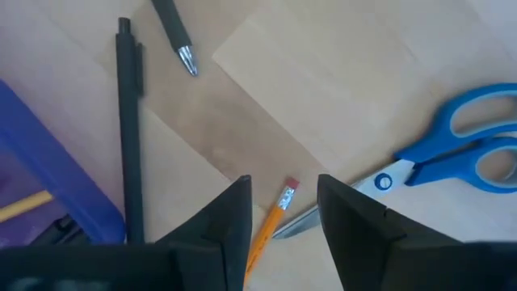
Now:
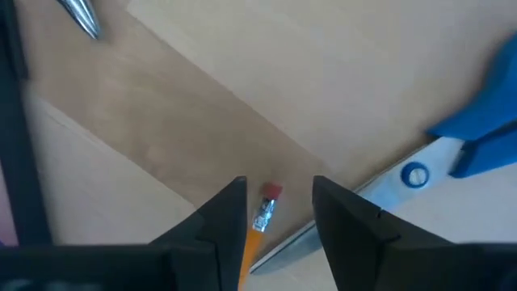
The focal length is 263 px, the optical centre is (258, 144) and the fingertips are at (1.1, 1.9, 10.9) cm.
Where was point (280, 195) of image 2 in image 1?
[298, 187]
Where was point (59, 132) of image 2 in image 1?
[156, 131]
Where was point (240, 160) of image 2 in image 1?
[271, 161]
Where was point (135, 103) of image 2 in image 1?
[208, 117]
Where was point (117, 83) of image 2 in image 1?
[199, 104]
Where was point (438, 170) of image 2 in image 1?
[397, 180]
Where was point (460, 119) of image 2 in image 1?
[414, 148]
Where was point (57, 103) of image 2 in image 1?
[158, 112]
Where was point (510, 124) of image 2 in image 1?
[444, 154]
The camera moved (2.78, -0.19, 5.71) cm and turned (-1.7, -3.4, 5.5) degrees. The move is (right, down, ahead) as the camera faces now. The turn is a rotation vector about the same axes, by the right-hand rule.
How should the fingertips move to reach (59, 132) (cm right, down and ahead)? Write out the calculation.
Match in image 1: (156, 131)
Lens distortion: small
Corrected for the turn = (156, 131) rotated by (1.7, 3.4, -5.5) degrees = (172, 132)
Shift in x = 172 - 59 = 113 px
Pixels from centre = 172 - 258 = -86 px
Depth = (focal length * move right - pixels from centre * move ahead) / shift = (263 * 2.78 - (-86) * 5.71) / 113 = (731.14 - (-491.06)) / 113 = 1222.2 / 113 = 10.8 cm
Right of the camera = (x - centre x) * depth / focal length = (59 - 258) * 10.8 / 263 = -8.2 cm
Down from the camera = (y - centre y) * depth / focal length = (132 - 144) * 10.8 / 263 = -0.5 cm
From the fingertips = (right, down, depth) - fingertips = (-8.2, -0.5, 10.8) - (1.1, 1.9, 10.9) = (-9.3, -2.4, -0.1) cm
Would closing now pinch that exact spot? no
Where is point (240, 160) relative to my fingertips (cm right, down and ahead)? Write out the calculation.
Match in image 1: (271, 161)
Lens distortion: small
Corrected for the turn = (271, 161) rotated by (1.7, 3.4, -5.5) degrees = (288, 151)
Shift in x = 288 - 240 = 48 px
Pixels from centre = 288 - 258 = 30 px
Depth = (focal length * move right - pixels from centre * move ahead) / shift = (263 * 2.78 - 30 * 5.71) / 48 = (731.14 - 171.3) / 48 = 559.84 / 48 = 11.7 cm
Right of the camera = (x - centre x) * depth / focal length = (240 - 258) * 11.7 / 263 = -0.8 cm
Down from the camera = (y - centre y) * depth / focal length = (160 - 144) * 11.7 / 263 = 0.7 cm
From the fingertips = (right, down, depth) - fingertips = (-0.8, 0.7, 11.7) - (1.1, 1.9, 10.9) = (-1.9, -1.2, 0.8) cm
Would closing now pinch that exact spot? maybe
